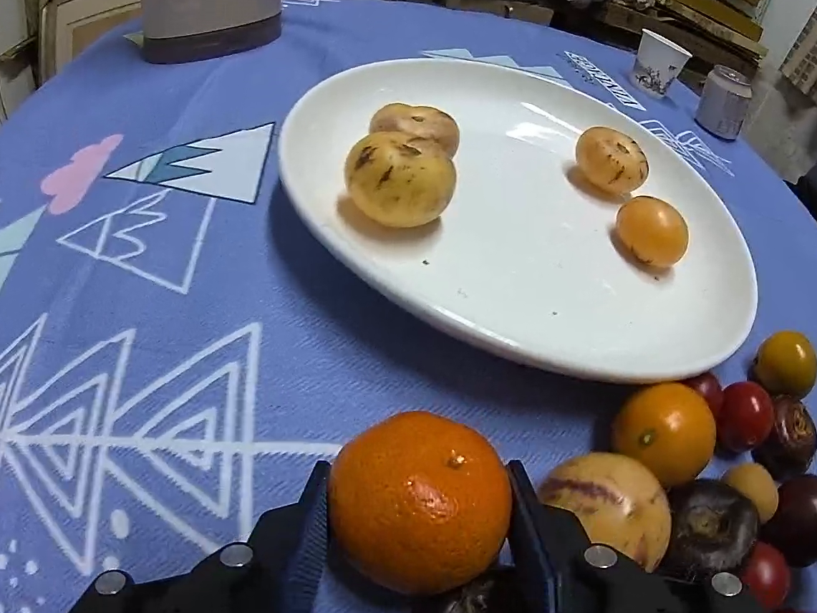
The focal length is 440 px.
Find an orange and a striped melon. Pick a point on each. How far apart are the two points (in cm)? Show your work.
Orange: pixel (422, 500), depth ≈ 9.0 cm
Striped melon: pixel (612, 511), depth ≈ 10.3 cm
Offset in the image plane ≈ 5.1 cm
Depth offset = 10.3 - 9.0 = 1.3 cm
Straight-line distance = √(offset in the image plane² + depth offset²) = √(5.1² + 1.3²) = 5.3 cm
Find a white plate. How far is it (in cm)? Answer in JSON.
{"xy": [562, 318], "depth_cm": 17.4}
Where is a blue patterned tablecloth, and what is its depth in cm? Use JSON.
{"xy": [97, 375], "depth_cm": 13.3}
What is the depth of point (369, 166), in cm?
15.4
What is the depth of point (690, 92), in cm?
51.4
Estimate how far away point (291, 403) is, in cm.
14.2
